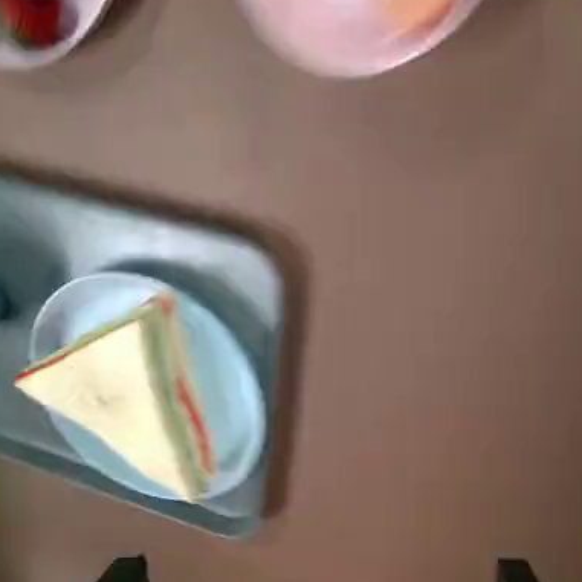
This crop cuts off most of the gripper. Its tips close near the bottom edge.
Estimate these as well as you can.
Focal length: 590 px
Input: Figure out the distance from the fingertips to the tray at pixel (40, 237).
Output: 14.0 in
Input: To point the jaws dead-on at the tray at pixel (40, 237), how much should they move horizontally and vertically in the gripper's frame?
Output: left 8.4 in; up 4.3 in
